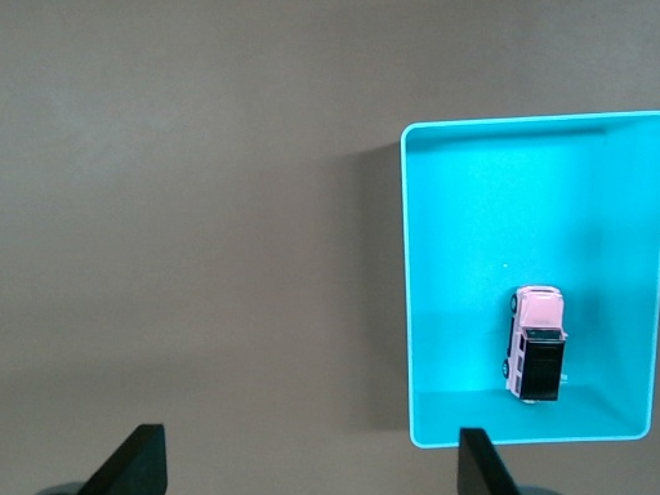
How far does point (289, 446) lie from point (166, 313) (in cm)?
22.3

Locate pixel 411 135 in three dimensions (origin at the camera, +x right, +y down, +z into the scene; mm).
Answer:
(82, -111, 498)

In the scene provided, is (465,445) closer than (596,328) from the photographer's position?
Yes

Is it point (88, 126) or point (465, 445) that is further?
point (88, 126)

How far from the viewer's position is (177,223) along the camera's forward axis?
0.574 m

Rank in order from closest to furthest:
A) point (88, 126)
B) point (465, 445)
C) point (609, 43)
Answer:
point (465, 445)
point (609, 43)
point (88, 126)

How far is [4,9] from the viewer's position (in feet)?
1.772

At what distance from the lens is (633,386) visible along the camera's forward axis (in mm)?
490

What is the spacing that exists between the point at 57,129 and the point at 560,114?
548 millimetres

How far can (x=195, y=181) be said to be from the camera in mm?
563

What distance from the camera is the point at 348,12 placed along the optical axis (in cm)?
51.8

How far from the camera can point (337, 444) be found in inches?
24.27

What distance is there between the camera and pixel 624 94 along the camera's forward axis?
0.515m

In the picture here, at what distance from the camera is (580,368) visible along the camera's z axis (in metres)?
0.579

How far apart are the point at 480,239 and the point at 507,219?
0.036m

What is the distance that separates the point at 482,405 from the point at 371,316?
6.46 inches

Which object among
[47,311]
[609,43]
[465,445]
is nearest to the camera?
[465,445]

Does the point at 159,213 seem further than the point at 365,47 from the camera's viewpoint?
Yes

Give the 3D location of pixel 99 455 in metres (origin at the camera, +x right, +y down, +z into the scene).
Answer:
(-0.294, 0.266, 0.640)

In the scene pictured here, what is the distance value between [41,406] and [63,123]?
0.351m

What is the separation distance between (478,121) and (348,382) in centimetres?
33.7

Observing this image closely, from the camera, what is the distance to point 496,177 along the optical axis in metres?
0.541

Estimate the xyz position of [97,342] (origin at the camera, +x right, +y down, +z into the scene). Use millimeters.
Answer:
(-281, 115, 609)
